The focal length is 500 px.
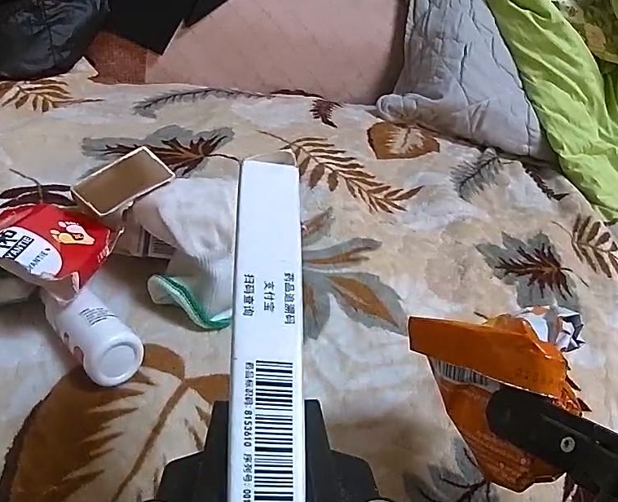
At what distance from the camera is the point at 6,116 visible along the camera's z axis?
0.419 meters

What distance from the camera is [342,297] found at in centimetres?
33.6

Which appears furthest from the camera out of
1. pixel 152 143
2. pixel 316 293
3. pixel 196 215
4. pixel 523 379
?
pixel 152 143

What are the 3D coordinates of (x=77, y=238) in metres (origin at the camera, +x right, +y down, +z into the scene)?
(-0.119, -0.008, 0.239)

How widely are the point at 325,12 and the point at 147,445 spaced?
69.1 cm

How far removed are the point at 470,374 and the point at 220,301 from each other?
0.145 metres

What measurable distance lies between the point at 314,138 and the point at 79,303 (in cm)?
38.8

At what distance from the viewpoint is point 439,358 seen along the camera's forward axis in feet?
0.608

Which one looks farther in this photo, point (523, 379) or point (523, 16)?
point (523, 16)

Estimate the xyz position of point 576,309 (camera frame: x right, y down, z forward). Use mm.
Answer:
(247, 49, 412)

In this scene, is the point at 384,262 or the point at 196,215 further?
the point at 384,262

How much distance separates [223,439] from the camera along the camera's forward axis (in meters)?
0.092

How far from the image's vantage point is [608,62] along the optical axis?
31.27 inches

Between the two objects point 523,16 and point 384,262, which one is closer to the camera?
point 384,262

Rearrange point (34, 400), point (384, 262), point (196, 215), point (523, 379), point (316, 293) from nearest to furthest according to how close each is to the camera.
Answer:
point (523, 379) < point (34, 400) < point (196, 215) < point (316, 293) < point (384, 262)

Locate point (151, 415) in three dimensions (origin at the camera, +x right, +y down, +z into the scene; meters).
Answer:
(-0.073, 0.076, 0.216)

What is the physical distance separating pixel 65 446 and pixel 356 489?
15.7cm

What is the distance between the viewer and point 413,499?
0.216 meters

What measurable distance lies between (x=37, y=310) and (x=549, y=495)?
30.5 cm

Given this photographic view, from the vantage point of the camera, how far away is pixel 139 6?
0.594 m

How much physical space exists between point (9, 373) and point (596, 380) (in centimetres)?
39.2

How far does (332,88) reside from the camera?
2.484 feet

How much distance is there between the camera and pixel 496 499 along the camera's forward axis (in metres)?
0.225
